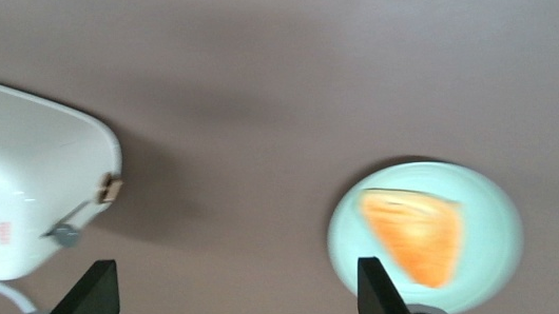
[request] width of the orange-crusted bread slice at (415, 233)? (in inches)
[reply] 4
[request] I need the actual distance from the toaster button at (63, 233) to the plate at (347, 231), not the on-screen one. (in inches)
[reply] 12
[request] I'm trying to tell which is farther from the camera, the toaster button at (63, 233) or the orange-crusted bread slice at (415, 233).
[reply] orange-crusted bread slice
